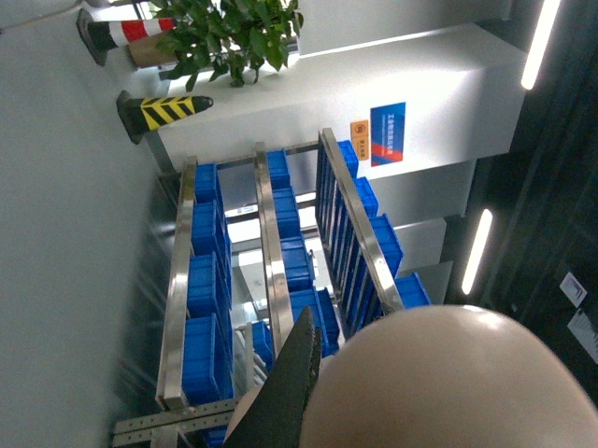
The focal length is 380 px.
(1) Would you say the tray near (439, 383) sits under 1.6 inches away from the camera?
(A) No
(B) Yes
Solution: A
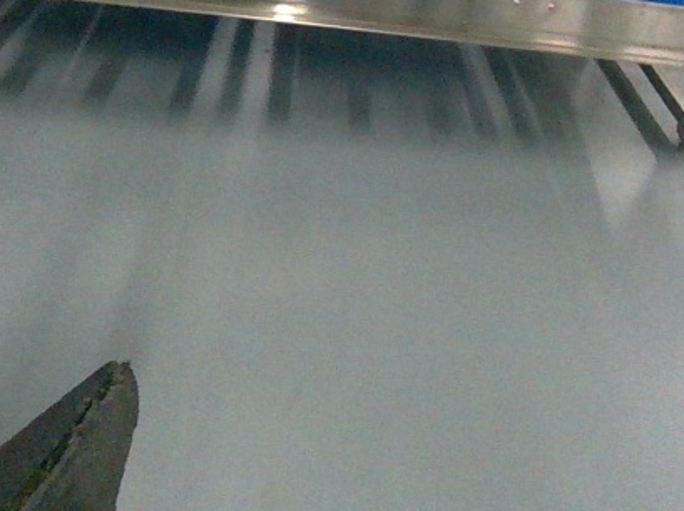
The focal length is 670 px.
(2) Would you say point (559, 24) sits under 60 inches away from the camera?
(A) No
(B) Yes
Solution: B
